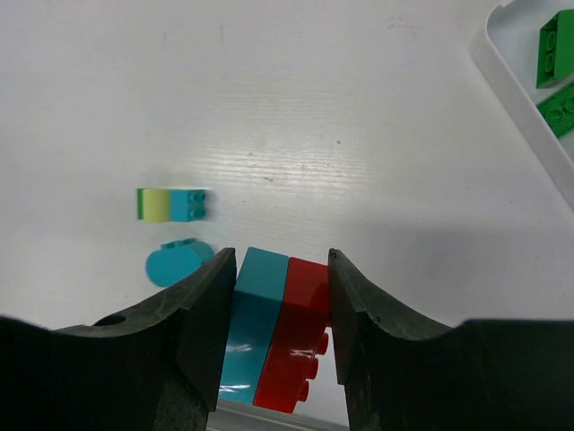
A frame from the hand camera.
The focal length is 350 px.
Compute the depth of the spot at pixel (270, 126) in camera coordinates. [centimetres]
34.4 centimetres

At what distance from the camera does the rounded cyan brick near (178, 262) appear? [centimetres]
34.5 centimetres

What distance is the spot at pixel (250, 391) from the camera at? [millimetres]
157 millimetres

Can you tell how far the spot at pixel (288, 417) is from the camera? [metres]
0.368 metres

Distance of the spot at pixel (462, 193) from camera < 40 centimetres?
Yes

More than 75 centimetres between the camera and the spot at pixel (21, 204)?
No

